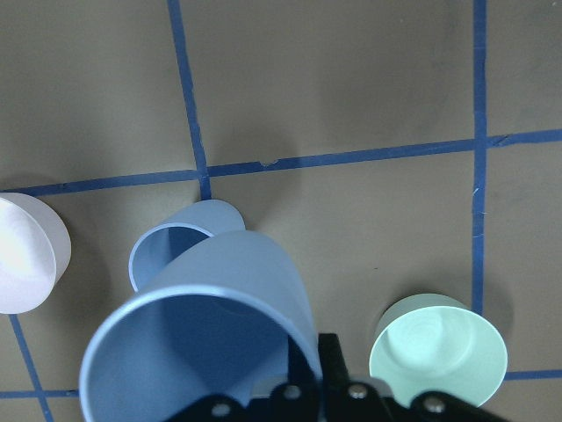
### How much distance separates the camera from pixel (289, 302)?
Roughly 14.5 cm.

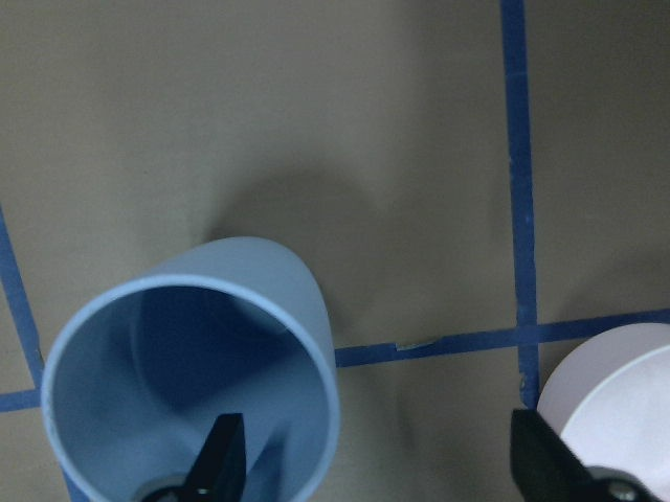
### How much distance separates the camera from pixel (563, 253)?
Roughly 22.6 cm.

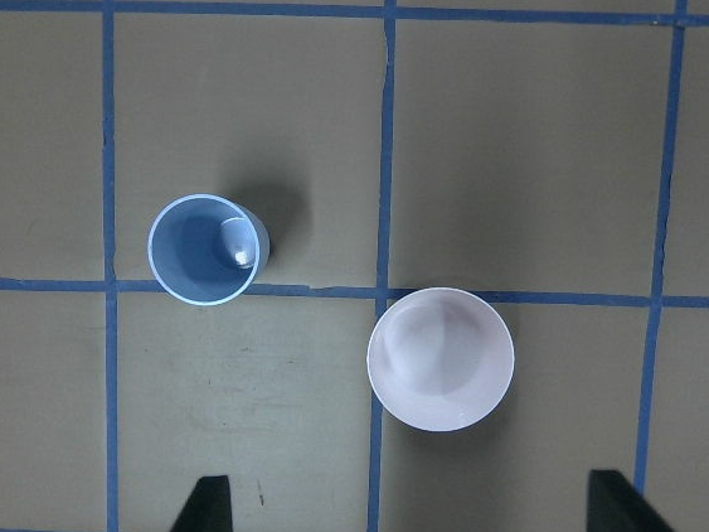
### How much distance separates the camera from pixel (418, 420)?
Roughly 48.4 cm.

